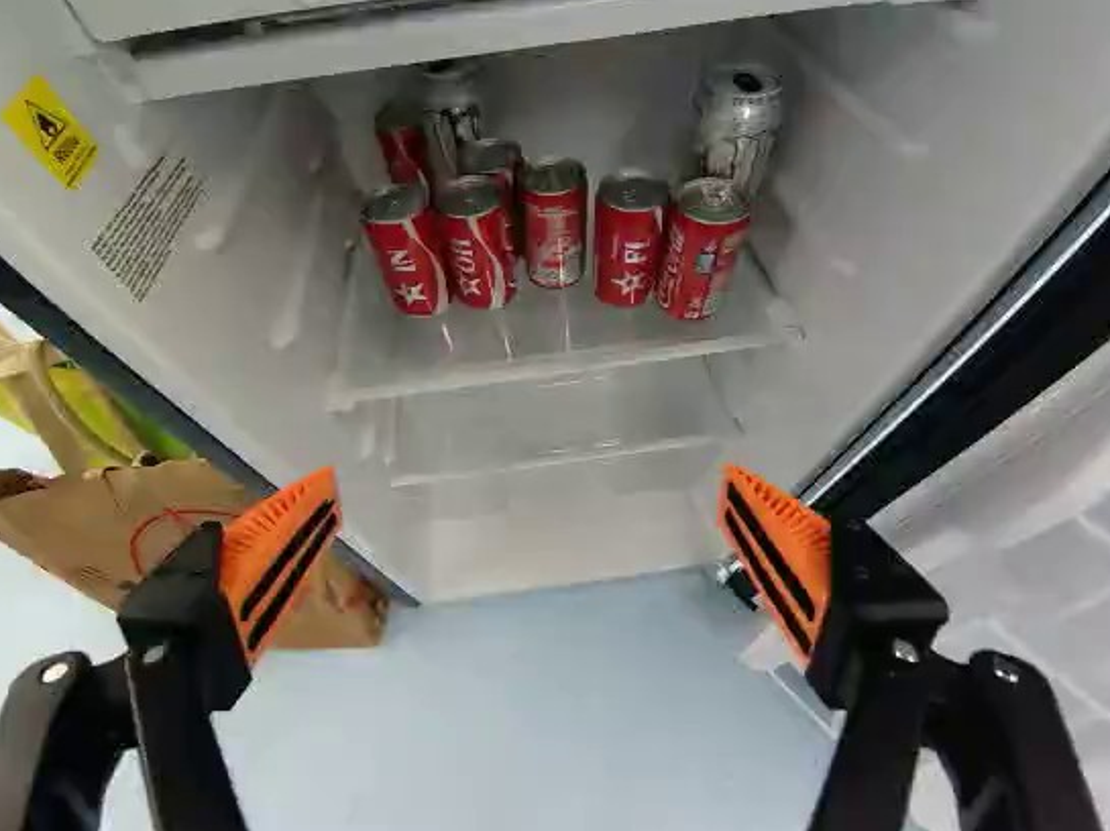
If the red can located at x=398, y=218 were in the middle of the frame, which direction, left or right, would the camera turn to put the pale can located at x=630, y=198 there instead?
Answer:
right
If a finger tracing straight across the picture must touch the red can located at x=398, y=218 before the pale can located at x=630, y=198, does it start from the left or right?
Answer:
left
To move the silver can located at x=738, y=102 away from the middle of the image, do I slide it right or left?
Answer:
right
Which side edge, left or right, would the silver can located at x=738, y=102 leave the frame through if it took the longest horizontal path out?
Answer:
left
